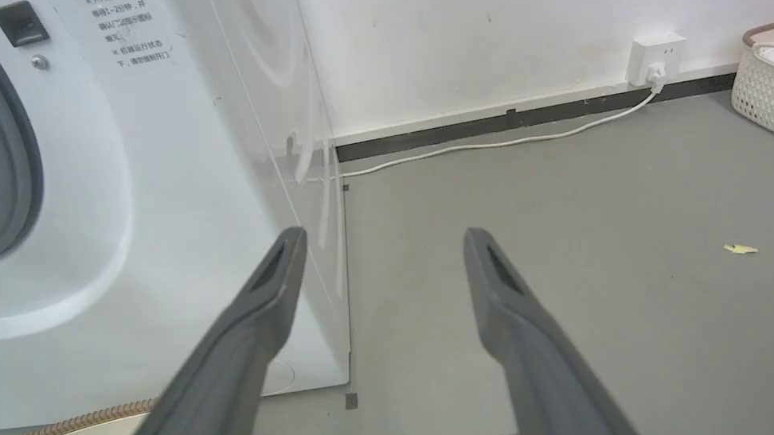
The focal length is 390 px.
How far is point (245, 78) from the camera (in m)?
0.29
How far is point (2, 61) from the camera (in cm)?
22.6
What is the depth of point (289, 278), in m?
0.09
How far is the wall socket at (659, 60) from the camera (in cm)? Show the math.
Real size: about 10.3 cm
Endpoints: (631, 53), (679, 65)
Apparent size = sqrt((679 - 631)^2 + (65 - 53)^2) = 49 px
Distance = focal length * real size / apparent size = 390 * 10.3 / 49 = 82.0 cm
